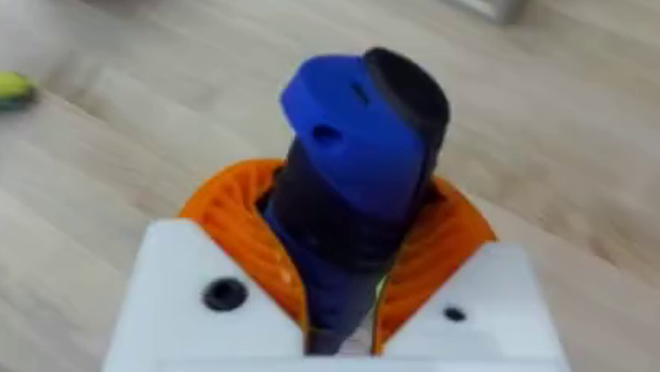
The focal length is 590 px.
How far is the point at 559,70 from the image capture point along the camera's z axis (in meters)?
0.465

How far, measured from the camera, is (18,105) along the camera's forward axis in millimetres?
523

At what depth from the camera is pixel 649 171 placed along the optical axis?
0.425 m

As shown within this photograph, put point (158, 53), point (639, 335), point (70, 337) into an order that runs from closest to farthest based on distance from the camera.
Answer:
point (639, 335) < point (70, 337) < point (158, 53)

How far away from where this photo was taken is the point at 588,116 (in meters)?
0.447

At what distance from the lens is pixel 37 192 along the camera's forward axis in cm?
48.7

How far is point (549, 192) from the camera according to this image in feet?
1.407

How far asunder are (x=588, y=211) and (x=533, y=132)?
0.071 metres

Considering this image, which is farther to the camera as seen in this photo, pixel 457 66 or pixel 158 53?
pixel 158 53

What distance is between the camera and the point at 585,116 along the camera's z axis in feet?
1.468

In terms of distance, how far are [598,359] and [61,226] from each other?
40.1 cm

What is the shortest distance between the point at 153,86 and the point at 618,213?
386 millimetres

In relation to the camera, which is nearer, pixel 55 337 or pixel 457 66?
pixel 55 337

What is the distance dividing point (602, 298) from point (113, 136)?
396 millimetres

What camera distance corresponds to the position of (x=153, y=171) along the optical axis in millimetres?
480

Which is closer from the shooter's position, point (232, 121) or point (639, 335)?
point (639, 335)

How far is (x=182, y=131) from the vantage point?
0.490 meters

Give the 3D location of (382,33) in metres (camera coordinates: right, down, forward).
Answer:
(0.045, -0.133, 0.501)

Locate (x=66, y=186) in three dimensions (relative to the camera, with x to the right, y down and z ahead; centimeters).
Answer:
(-21.6, -0.1, 48.6)

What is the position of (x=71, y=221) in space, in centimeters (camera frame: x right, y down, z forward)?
(-20.5, 2.8, 47.3)

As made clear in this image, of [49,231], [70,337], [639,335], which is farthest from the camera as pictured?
[49,231]

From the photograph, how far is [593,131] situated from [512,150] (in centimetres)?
6.2

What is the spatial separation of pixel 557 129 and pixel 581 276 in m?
0.112
